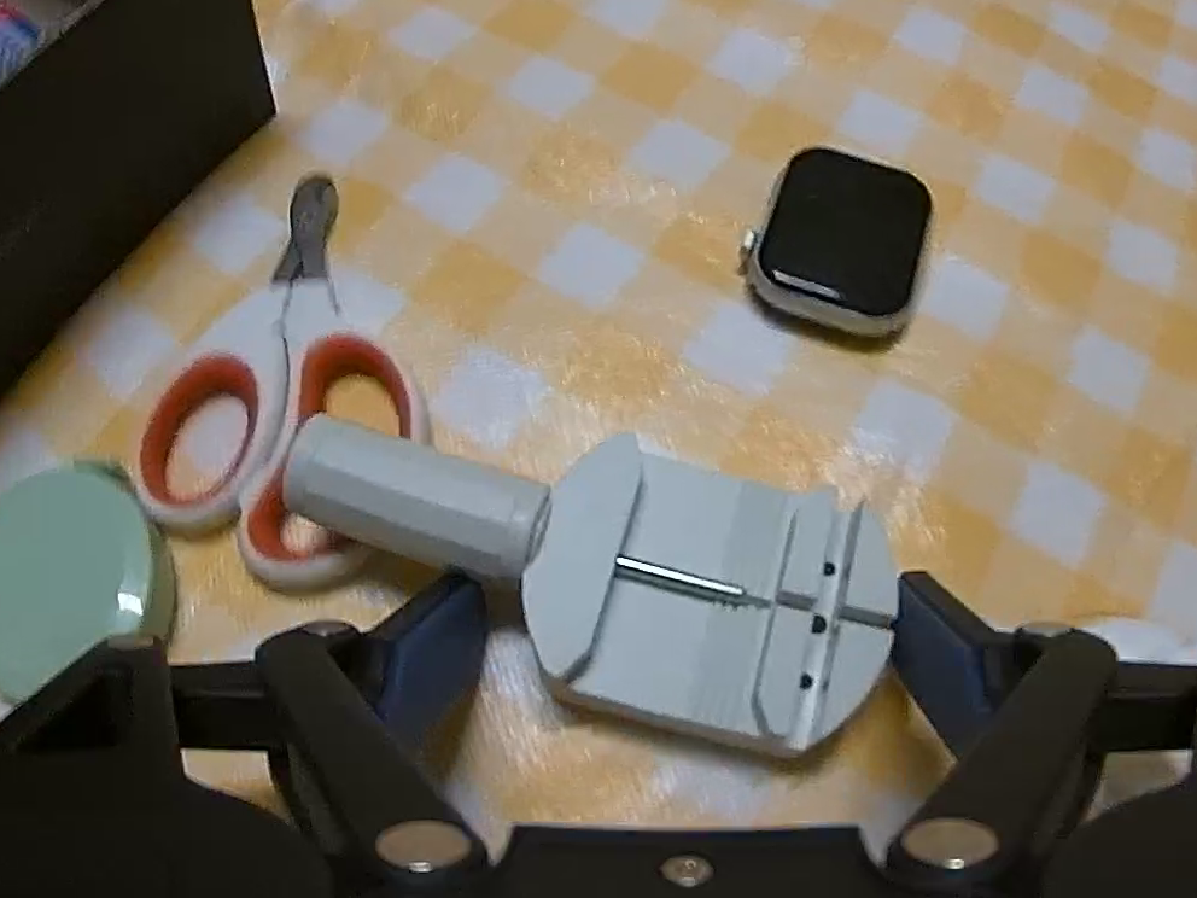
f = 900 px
> With col = int(2 * x / width), which index would the green round disc get, column 1 or column 0?
column 0
> Someone behind the camera is looking at the black smartwatch. Which way should they turn their head to see the green round disc, right or left?
left
> Rotating the image by a half turn, which half holds the black smartwatch, left or right?
left
> If you swept your eyes up from the bottom edge of the picture, which of the black smartwatch or the green round disc would you come to first?
the green round disc
> Pulling a blind down over this picture from the top, which disappears first: the green round disc or the black smartwatch?
the black smartwatch
